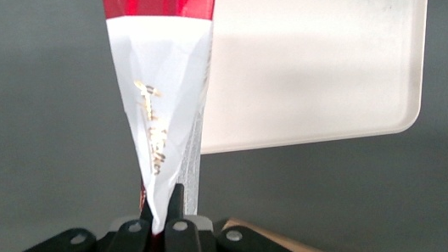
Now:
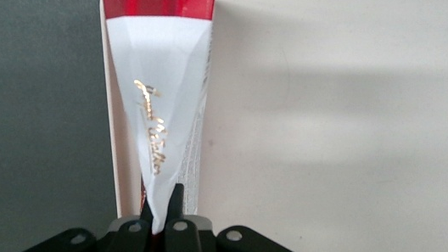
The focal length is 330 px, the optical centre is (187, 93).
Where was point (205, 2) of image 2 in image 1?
moved
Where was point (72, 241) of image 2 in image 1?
on the gripper
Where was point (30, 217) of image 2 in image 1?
[100, 106]
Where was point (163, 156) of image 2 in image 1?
moved
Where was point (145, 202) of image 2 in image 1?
on the gripper
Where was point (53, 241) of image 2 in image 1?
on the gripper
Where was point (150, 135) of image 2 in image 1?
moved
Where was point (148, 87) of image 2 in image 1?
moved
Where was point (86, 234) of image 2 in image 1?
on the gripper
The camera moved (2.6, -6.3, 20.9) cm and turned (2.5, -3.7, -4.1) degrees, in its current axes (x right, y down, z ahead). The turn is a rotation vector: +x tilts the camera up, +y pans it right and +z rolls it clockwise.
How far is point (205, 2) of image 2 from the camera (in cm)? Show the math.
Same point in image 1: it moved, so can't triangulate
Estimated depth ≈ 12.3 cm
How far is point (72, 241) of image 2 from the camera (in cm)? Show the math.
Same point in image 1: it moves with the camera, so can't triangulate
Estimated depth ≈ 10.6 cm
